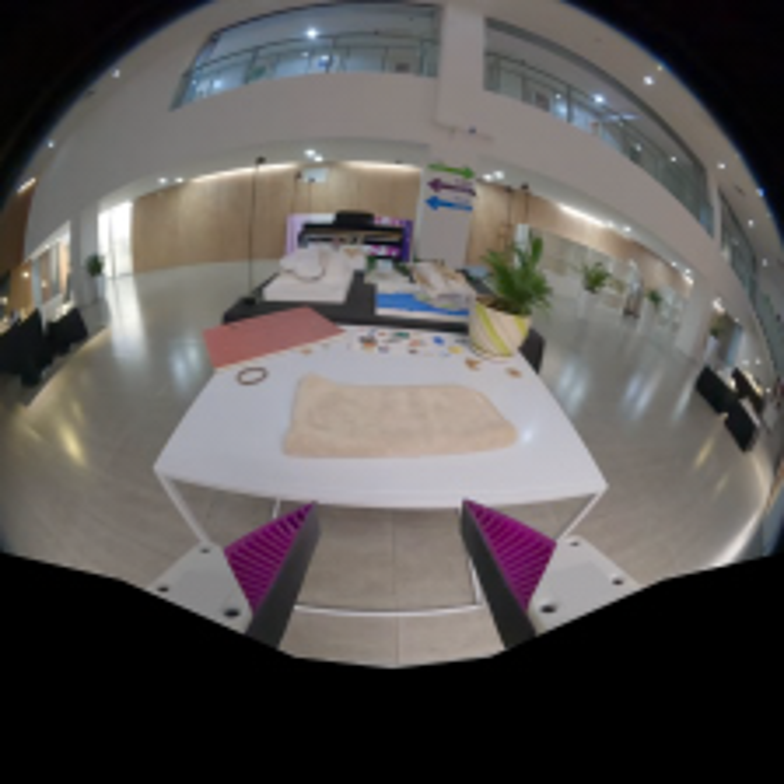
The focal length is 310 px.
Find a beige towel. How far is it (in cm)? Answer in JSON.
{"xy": [390, 418], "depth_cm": 53.9}
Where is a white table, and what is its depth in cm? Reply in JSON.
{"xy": [246, 460], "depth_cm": 43.6}
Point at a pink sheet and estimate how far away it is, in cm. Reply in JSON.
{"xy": [267, 341], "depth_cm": 75.7}
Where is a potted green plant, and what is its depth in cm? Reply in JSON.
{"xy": [509, 299], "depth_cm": 72.8}
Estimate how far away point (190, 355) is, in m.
2.27
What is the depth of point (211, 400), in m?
0.54
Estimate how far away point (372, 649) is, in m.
0.75
